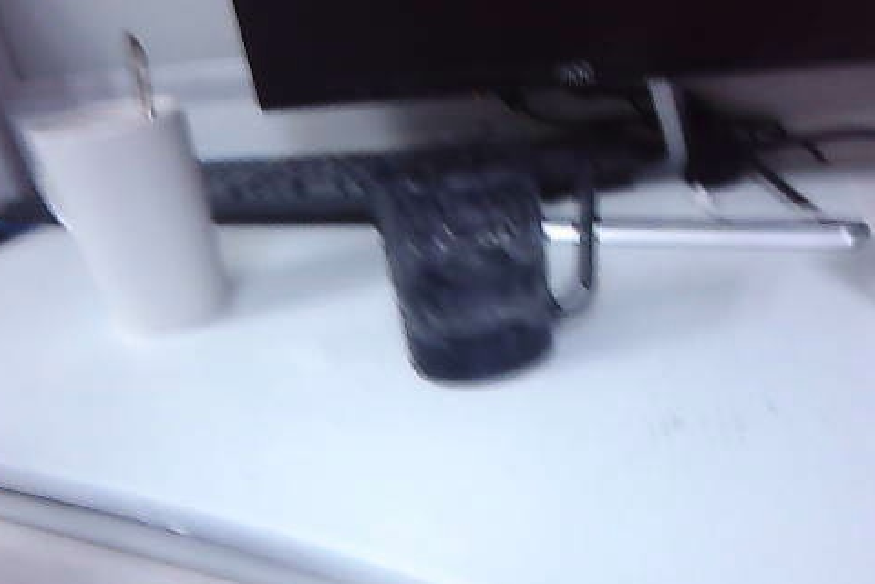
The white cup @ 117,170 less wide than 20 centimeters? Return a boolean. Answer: true
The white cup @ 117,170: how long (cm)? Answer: 14.5 centimeters
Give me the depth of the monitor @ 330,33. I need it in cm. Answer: 59.3 centimeters
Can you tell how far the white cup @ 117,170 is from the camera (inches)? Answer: 17.5 inches
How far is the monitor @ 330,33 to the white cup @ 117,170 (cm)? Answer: 22.3 centimeters
